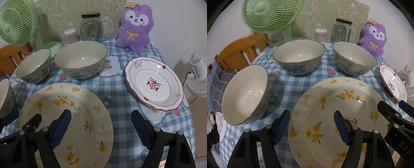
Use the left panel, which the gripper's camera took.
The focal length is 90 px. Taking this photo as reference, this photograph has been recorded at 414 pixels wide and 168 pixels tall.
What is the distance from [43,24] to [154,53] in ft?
1.850

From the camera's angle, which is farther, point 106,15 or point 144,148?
point 106,15

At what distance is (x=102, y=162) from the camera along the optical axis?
92mm

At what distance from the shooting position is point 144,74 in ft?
0.787

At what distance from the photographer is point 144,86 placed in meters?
0.214

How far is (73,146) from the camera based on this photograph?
126mm

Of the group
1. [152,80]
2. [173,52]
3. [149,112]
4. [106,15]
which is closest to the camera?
[149,112]

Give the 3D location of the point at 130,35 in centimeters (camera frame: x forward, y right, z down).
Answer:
(28.6, 10.1, -17.8)

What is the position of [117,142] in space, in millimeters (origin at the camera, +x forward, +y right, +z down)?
(139, 27, 107)

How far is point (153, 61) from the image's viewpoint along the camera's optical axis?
0.812 ft

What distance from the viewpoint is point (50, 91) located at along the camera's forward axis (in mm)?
173

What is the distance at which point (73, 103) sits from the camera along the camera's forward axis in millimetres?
170

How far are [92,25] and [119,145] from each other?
36.4 cm

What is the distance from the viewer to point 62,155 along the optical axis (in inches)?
4.33

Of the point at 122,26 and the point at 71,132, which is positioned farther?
the point at 122,26

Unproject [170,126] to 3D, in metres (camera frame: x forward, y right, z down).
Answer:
(0.146, 0.156, 0.097)

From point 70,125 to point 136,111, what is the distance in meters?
0.125

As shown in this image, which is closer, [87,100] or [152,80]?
[87,100]

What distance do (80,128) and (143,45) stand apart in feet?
1.130

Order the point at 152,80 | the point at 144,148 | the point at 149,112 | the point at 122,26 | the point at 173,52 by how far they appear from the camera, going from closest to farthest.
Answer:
the point at 144,148 → the point at 149,112 → the point at 152,80 → the point at 122,26 → the point at 173,52

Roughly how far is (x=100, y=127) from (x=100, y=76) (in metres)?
0.143

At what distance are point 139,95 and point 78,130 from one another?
133mm

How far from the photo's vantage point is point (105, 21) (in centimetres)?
33.7
